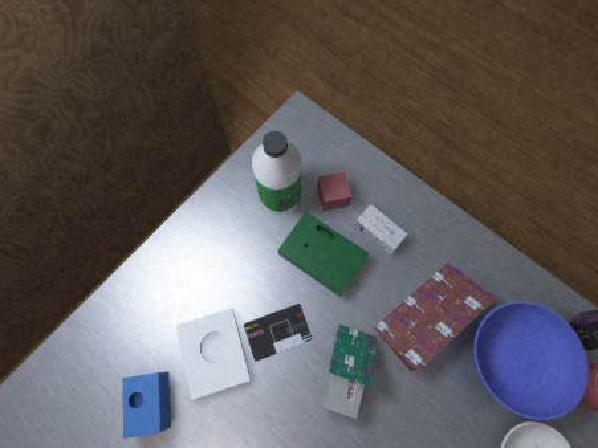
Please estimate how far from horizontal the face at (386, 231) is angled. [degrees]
roughly 1°
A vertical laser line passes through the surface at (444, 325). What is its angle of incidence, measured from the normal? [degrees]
roughly 30°
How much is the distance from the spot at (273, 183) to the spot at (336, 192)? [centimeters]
roughly 12 centimeters
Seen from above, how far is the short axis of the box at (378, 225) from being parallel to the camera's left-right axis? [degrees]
roughly 49°
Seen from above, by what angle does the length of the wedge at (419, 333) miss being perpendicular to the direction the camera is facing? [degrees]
roughly 39°
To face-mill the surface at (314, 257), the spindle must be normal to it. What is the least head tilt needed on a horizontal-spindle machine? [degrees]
roughly 90°
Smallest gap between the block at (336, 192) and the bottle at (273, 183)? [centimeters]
roughly 3 centimeters
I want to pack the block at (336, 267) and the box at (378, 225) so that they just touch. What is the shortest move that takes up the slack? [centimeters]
roughly 3 centimeters
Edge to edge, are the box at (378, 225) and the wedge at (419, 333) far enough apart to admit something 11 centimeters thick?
no
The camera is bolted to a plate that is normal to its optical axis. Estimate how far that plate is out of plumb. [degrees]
roughly 73°
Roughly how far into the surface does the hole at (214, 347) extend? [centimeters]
roughly 1 centimeter
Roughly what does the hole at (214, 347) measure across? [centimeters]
roughly 4 centimeters
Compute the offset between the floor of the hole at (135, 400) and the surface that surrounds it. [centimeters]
roughly 2 centimeters
